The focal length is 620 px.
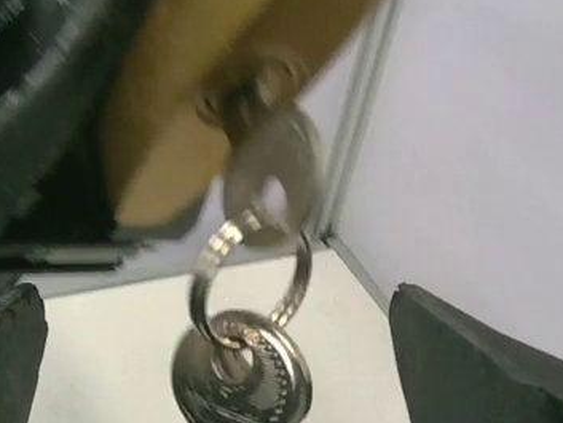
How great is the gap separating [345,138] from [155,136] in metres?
0.832

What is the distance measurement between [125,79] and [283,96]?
0.093 ft

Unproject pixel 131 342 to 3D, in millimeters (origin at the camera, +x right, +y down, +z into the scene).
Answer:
(-180, 157, 729)

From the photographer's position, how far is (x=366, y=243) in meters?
0.937

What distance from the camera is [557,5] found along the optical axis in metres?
0.613

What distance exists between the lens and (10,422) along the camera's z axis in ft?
0.366

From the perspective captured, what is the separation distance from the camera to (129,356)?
27.97 inches

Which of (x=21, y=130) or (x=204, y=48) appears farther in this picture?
(x=21, y=130)

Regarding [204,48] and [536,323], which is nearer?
[204,48]

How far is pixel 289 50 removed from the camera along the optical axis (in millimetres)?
75

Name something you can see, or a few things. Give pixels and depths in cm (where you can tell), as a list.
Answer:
- key (265, 149): 7.9 cm
- spare keys (232, 396)

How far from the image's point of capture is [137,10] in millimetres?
86

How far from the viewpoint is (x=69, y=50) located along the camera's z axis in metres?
0.089

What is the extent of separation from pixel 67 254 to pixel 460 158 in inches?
25.99

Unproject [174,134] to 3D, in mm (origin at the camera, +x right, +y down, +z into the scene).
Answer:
(-15, -11, 85)

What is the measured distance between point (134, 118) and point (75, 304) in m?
0.721

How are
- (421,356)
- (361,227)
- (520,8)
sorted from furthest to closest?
(361,227) → (520,8) → (421,356)

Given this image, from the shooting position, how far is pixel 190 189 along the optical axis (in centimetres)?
10.0
